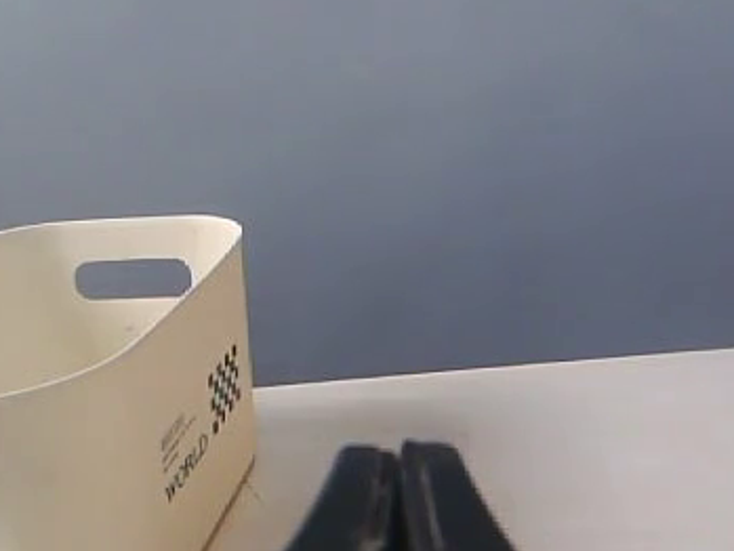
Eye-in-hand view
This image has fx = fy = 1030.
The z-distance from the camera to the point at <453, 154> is 979mm.
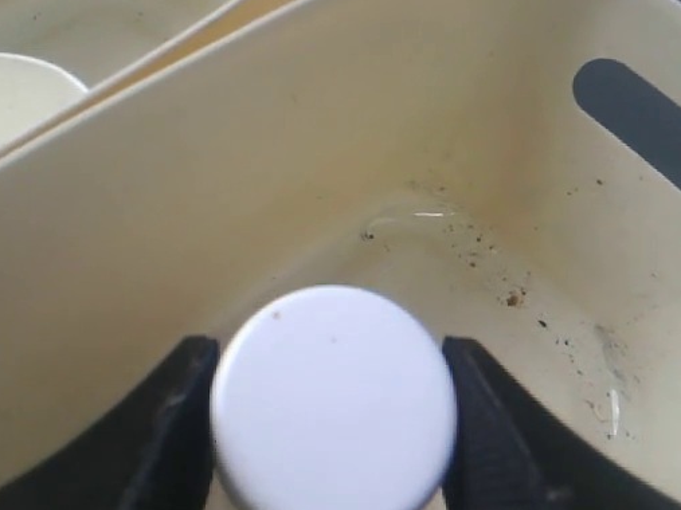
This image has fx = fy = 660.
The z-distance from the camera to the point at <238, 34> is 159mm.
